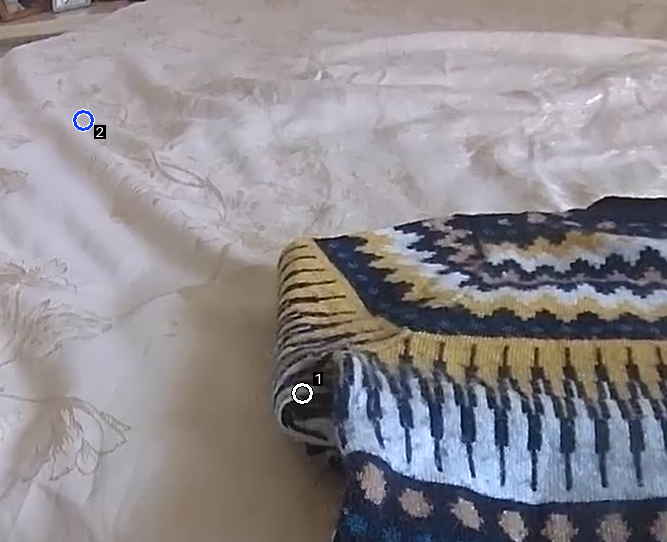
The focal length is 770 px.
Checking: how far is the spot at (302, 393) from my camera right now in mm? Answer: Seen from the camera, the spot at (302, 393) lies at a depth of 267mm.
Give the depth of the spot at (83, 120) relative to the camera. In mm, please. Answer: The camera sees the spot at (83, 120) at a depth of 698mm.
